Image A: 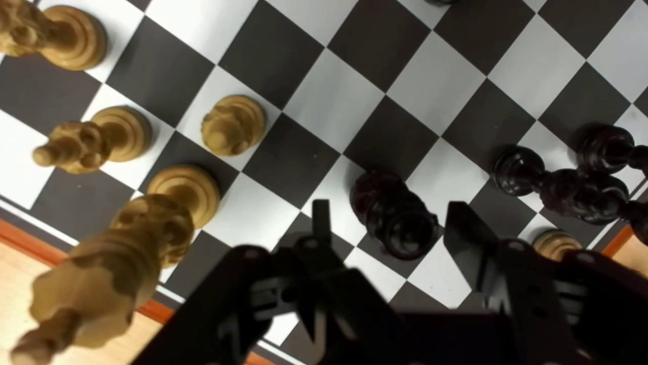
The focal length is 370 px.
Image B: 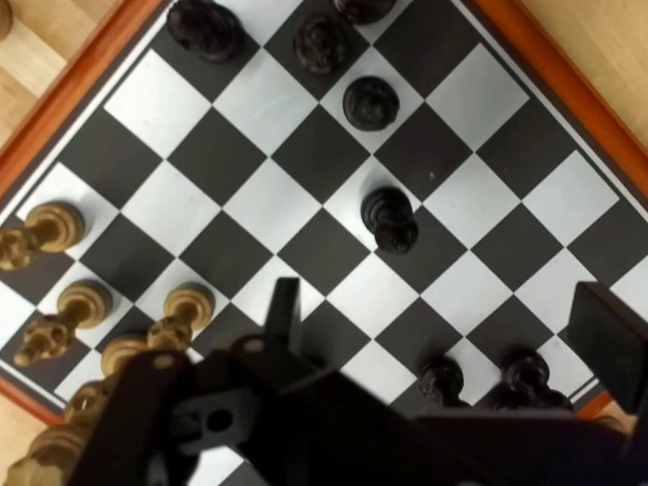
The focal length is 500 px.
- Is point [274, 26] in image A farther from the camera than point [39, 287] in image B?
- no
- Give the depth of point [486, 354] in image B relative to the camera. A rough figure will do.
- 0.30m
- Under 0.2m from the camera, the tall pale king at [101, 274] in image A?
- yes
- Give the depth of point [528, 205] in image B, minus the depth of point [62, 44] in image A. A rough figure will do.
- 0.11m
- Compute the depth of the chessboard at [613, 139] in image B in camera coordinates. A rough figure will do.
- 0.27m
